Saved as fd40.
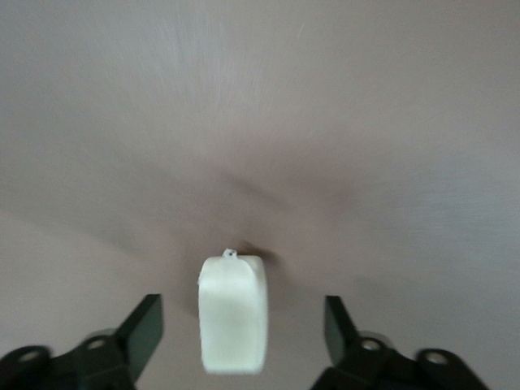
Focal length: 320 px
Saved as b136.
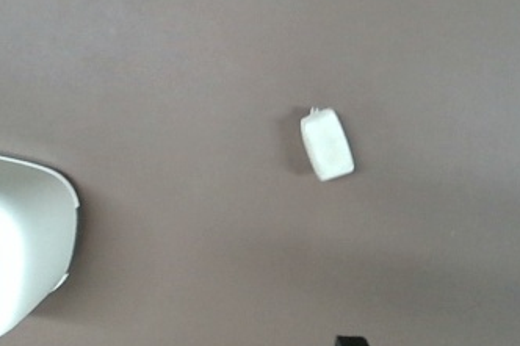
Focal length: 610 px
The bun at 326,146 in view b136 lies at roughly 562 mm from the camera.
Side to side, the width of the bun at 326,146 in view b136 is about 40 mm.
